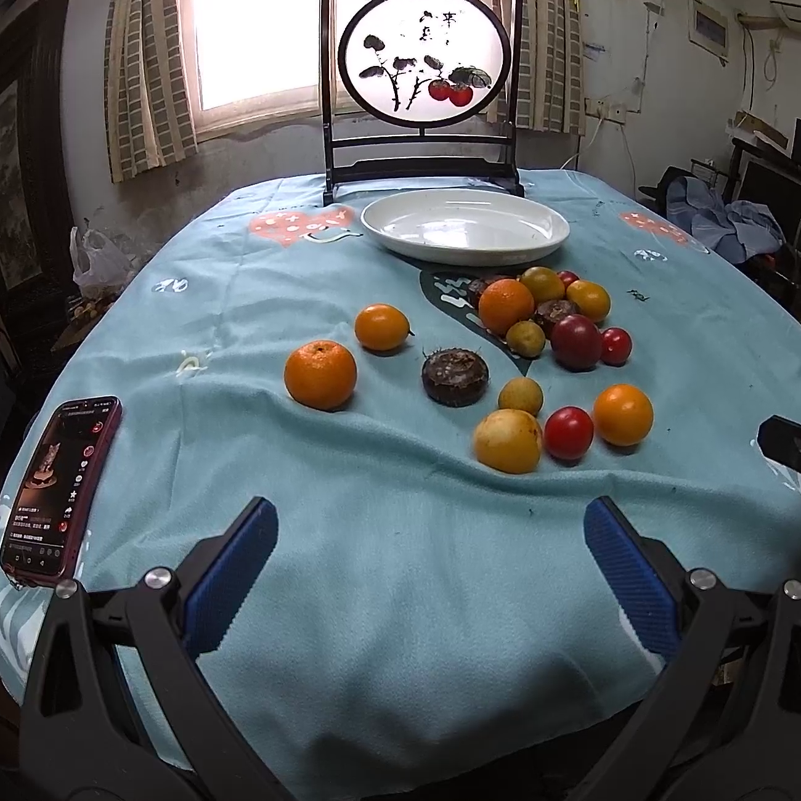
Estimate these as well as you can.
Input: If the large orange at [321, 371]'s image x-coordinate (increasing rightward) were mistakenly reported using the yellow fruit at [509, 435]'s, would the value be too small or too large?
(1) too large
(2) too small
Output: 1
Input: To guard the large orange at [321, 371] against a sideways collision with the yellow fruit at [509, 435], on which side of the large orange at [321, 371] should a bumper go, left or right?
(1) right
(2) left
Output: 1
